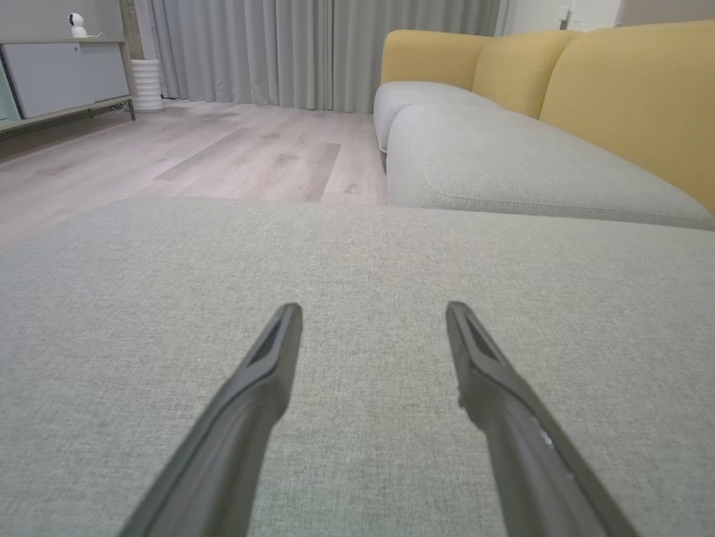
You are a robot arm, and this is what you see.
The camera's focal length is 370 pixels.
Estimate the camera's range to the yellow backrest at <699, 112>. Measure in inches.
From the viewpoint of this photo, the yellow backrest at <699, 112> is 28.5 in away.
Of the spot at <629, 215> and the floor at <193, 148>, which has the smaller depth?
Measured from the camera, the closer of the spot at <629, 215> and the floor at <193, 148> is the spot at <629, 215>.
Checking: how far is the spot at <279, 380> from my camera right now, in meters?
The camera sees the spot at <279, 380> at a depth of 0.083 m.
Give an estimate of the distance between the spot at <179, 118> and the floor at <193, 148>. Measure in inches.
The direct distance between the spot at <179, 118> and the floor at <193, 148> works out to 39.0 in.
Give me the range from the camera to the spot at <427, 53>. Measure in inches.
The camera is separated from the spot at <427, 53> by 97.9 in.
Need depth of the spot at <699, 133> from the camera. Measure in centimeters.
From the viewpoint of this photo, the spot at <699, 133> is 71.8 cm away.
